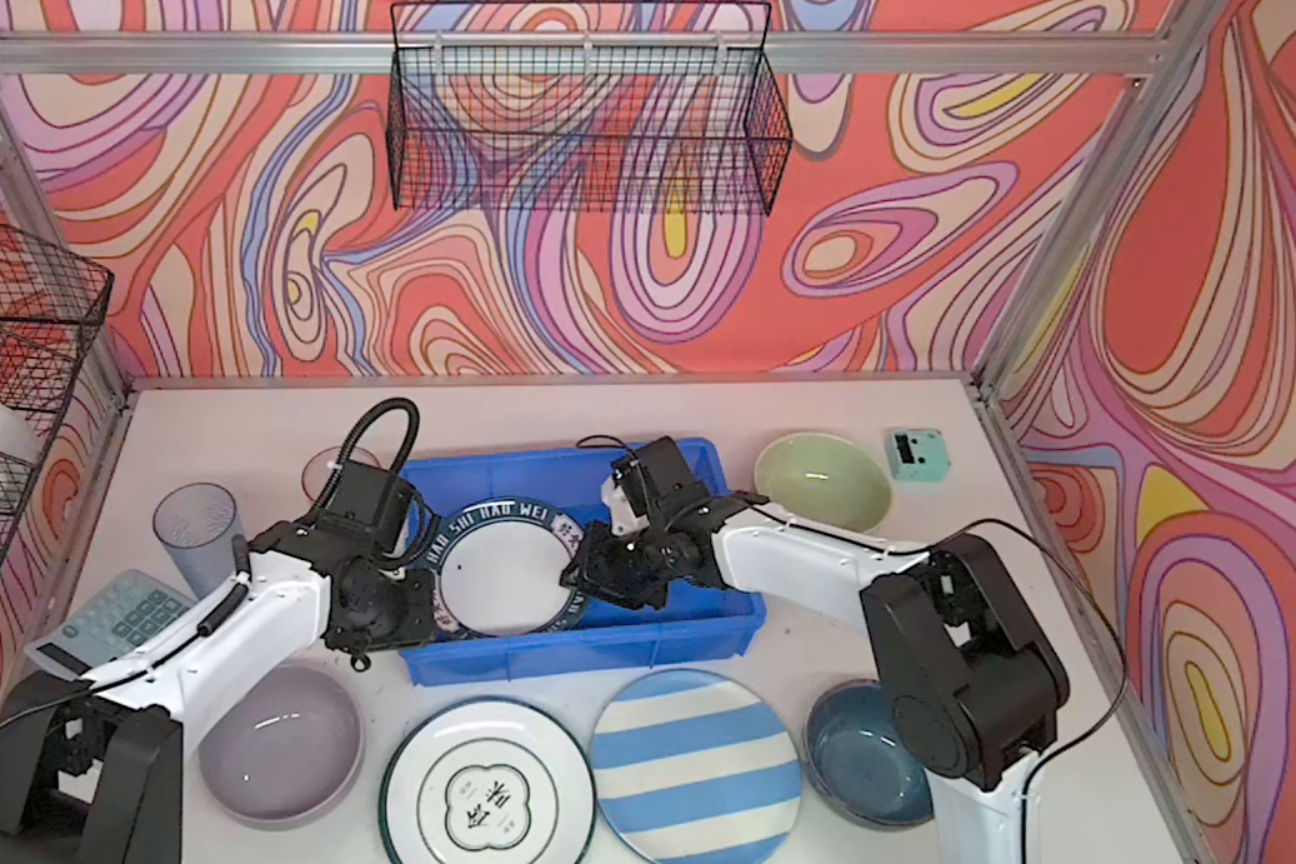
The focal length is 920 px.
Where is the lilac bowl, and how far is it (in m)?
(290, 754), 0.869 m
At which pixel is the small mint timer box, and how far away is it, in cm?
(920, 454), 113.5 cm
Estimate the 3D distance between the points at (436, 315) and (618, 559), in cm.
48.0
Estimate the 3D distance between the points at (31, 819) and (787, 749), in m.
0.679
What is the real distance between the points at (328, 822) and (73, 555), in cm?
49.4
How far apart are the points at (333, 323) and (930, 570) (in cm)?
84.1
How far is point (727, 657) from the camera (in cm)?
96.9
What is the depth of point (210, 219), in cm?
109.3
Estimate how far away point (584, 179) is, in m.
1.074
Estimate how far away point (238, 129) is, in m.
1.010
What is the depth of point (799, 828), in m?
0.852
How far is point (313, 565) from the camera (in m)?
0.628
